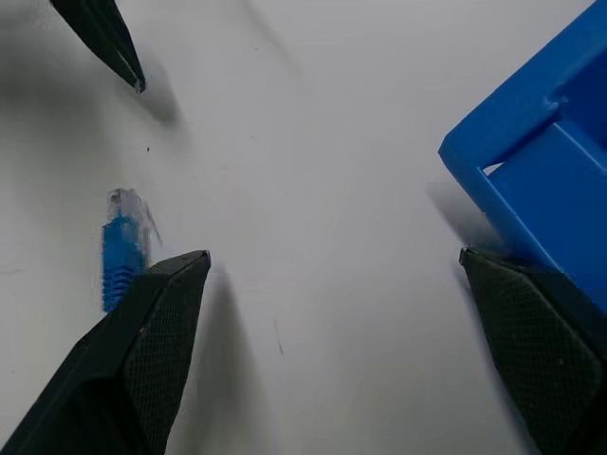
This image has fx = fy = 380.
Prompt: How much farther than pixel (556, 319) is pixel (503, 256) from the camera? Report lengths in cm. Just the number.
Response: 2.5

Prompt: Depth to pixel (444, 250), please. Report lengths in cm. Just the number.
Response: 11.8

Prompt: Kindly provide the distance between pixel (109, 133) and pixel (444, 250). Report lengths in cm. Just the number.
Response: 13.2

Prompt: How much more remote from the camera is pixel (109, 133) than pixel (401, 403)? Report lengths in cm. Just the number.
Response: 5.2

Prompt: distance camera pixel (508, 151)
Report lengths in cm. Just the number.
Response: 8.6

